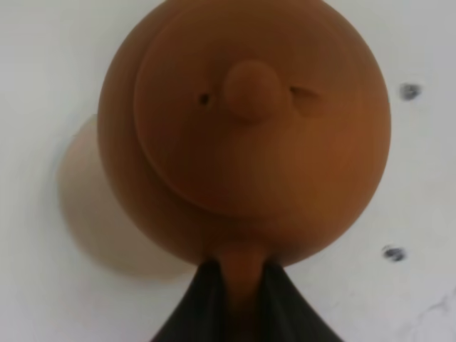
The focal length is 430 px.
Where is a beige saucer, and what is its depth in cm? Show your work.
Position in the image: (89, 213)
Opposite edges: (66, 149), (150, 277)
Apparent size = sqrt((150 - 66)**2 + (277 - 149)**2) = 153 px
Actual size ~ 8.3 cm
Distance = focal length * actual size / apparent size = 430 * 8.3 / 153 = 23.3 cm
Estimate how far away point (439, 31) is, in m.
0.21
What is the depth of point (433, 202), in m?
0.19
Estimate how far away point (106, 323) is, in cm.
20.6
